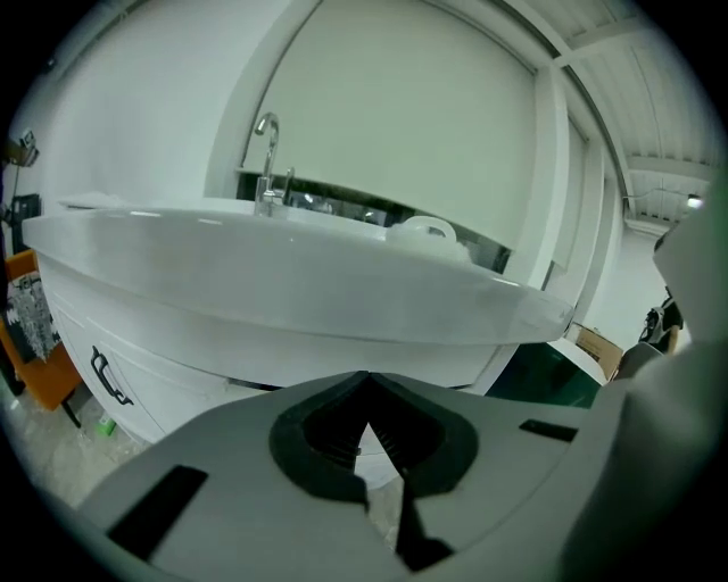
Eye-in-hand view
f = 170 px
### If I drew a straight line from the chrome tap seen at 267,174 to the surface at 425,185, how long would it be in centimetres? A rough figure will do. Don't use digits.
sixty-three centimetres

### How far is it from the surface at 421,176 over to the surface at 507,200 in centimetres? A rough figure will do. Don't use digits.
fifty-eight centimetres

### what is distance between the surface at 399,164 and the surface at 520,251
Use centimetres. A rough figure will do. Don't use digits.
ninety-one centimetres

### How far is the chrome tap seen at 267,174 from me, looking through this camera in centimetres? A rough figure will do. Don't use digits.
thirty-seven centimetres

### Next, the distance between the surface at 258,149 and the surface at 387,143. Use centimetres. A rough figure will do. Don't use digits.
fifty-two centimetres

